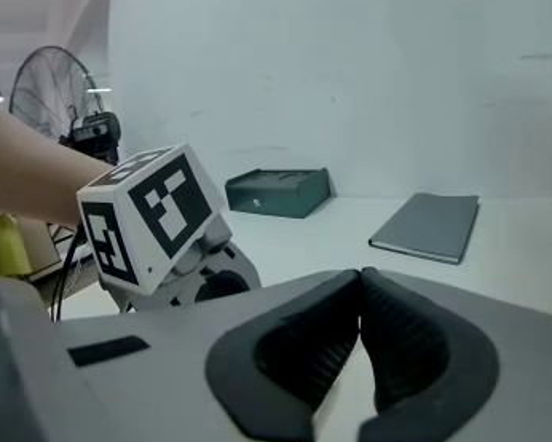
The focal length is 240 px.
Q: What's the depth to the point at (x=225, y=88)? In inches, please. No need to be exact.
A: About 31 in.
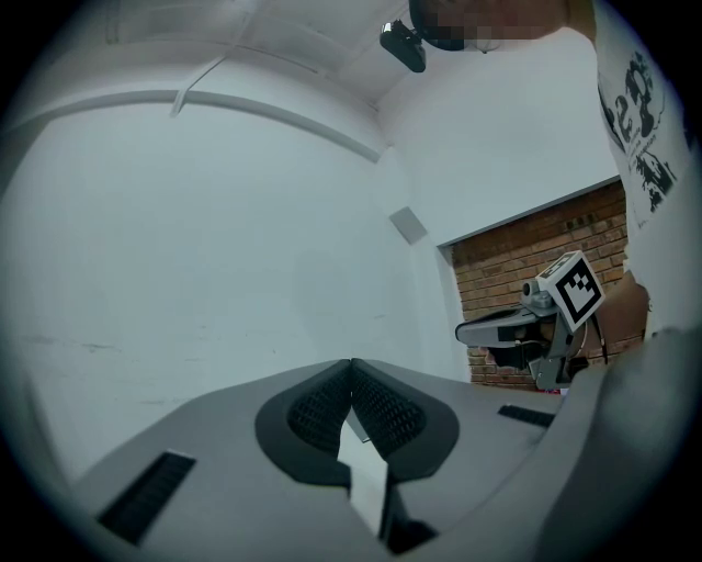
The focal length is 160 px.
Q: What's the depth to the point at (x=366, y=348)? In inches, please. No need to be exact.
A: About 28 in.
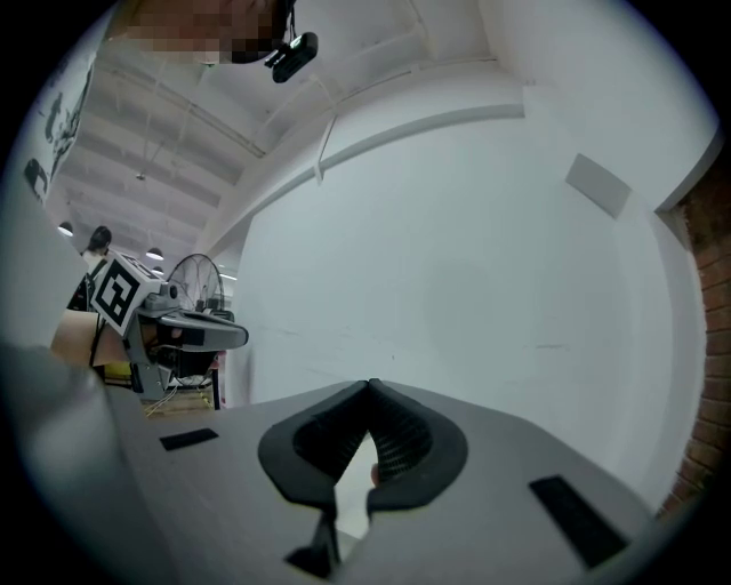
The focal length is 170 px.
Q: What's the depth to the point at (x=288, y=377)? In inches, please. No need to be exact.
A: About 33 in.
